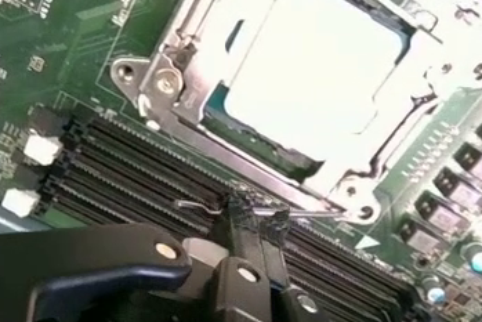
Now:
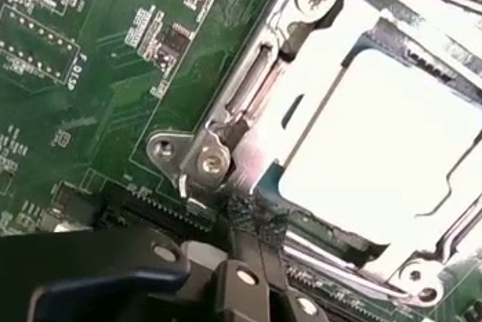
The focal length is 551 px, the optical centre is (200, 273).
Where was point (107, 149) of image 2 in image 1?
[76, 74]
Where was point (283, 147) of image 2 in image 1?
[228, 69]
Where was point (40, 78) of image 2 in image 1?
[16, 7]
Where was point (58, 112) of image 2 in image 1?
[33, 39]
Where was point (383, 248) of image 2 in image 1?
[320, 164]
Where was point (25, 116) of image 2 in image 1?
[4, 42]
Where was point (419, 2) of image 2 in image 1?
out of view
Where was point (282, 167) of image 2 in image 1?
[227, 88]
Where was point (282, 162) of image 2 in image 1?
[227, 83]
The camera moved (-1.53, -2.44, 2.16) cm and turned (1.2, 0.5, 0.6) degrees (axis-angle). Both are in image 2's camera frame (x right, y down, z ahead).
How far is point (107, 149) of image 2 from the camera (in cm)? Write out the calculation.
Match in image 1: (76, 74)
Lens distortion: small
Without the rotation = (76, 74) rotated by (-1.2, -0.5, -0.6) degrees = (70, 88)
Parallax in y = 88 - 149 = -61 px
Pixels from centre = 88 - 273 = -185 px
Depth = (focal length × move down - pixels from centre × move ahead) / parallax = (551 × (-2.44) - (-185) × 2.16) / (-61) = (-1344.44 - (-399.6)) / (-61) = -944.84 / (-61) = 15.5 cm
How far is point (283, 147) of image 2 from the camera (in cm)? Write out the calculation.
Match in image 1: (228, 69)
Lens distortion: small
Without the rotation = (228, 69) rotated by (-1.2, -0.5, -0.6) degrees = (221, 82)
Parallax in y = 82 - 147 = -65 px
Pixels from centre = 82 - 273 = -191 px
Depth = (focal length × move down - pixels from centre × move ahead) / parallax = (551 × (-2.44) - (-191) × 2.16) / (-65) = (-1344.44 - (-412.56)) / (-65) = -931.88 / (-65) = 14.3 cm
